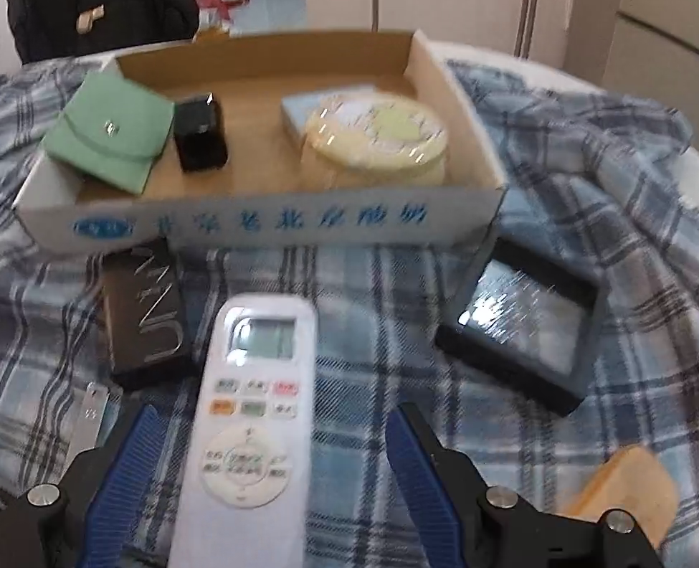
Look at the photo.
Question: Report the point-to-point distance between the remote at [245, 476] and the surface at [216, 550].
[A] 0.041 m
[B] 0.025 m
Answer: B

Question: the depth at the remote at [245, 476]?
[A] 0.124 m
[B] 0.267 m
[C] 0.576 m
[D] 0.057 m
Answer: A

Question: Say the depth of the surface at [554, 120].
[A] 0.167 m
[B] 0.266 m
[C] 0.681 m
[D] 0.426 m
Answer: B

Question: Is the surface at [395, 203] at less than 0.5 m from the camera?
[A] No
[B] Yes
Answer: B

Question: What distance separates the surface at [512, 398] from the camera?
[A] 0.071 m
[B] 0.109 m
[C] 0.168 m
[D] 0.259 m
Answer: C

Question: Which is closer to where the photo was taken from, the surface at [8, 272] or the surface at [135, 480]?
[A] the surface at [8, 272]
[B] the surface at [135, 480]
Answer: B

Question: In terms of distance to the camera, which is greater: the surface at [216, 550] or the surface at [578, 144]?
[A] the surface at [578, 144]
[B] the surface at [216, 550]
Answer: A

